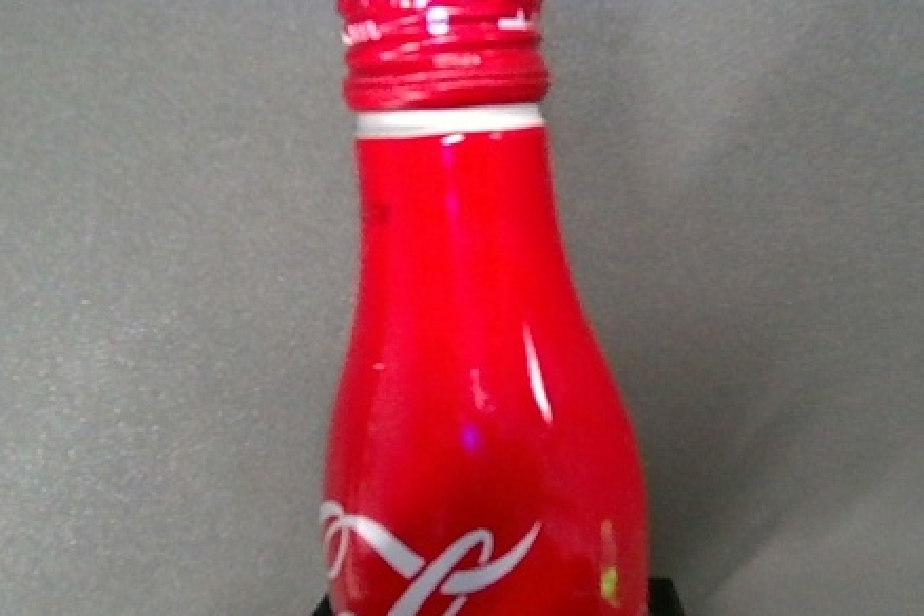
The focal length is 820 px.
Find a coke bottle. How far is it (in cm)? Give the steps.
Location: (482, 515)
Endpoints: (336, 403), (621, 403)
Size in pixels = 621 - 336 = 285 px
True size ≈ 4.0 cm
Distance = focal length * true size / size in pixels = 820 * 4.0 / 285 = 11.5 cm
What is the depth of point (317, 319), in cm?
14.5
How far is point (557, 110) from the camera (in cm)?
13.9
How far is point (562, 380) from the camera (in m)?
0.111
